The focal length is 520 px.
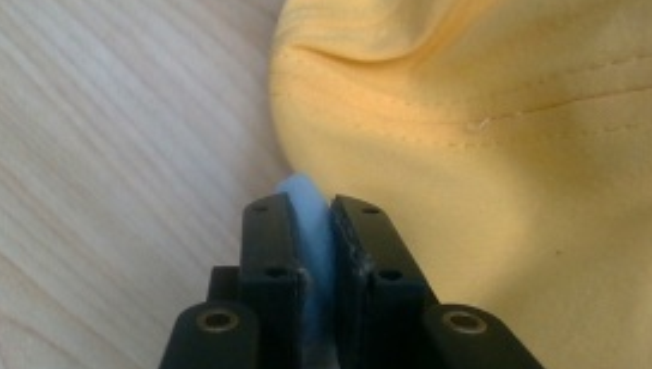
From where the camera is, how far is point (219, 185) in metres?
0.149

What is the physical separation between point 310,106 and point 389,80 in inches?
1.08

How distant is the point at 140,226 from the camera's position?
13.6 cm

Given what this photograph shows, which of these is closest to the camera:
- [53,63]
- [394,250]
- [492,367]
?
[492,367]

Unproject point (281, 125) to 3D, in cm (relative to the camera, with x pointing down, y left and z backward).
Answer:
(-1.7, 1.4, -15.7)

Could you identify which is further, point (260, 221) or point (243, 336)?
point (260, 221)

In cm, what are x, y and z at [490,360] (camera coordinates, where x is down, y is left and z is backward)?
(2.2, -2.0, -6.5)

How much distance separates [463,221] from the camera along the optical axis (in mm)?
160

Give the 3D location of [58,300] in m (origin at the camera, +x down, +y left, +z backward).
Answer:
(0.029, 0.067, -0.121)

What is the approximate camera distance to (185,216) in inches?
5.57

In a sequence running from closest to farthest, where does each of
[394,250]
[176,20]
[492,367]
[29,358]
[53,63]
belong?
[492,367]
[394,250]
[29,358]
[53,63]
[176,20]

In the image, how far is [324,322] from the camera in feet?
0.307

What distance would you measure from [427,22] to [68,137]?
10.8 cm

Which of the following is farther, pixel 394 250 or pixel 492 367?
pixel 394 250

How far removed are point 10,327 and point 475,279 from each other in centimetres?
12.5

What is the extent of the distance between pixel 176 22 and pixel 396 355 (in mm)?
134

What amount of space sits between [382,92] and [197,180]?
0.213 feet

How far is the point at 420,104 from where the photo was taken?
0.172m

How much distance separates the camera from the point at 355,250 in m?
0.087

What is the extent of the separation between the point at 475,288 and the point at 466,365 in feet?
0.306

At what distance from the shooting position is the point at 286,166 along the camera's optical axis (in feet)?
0.519

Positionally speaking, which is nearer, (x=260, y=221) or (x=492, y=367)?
(x=492, y=367)

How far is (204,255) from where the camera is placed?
5.45 inches
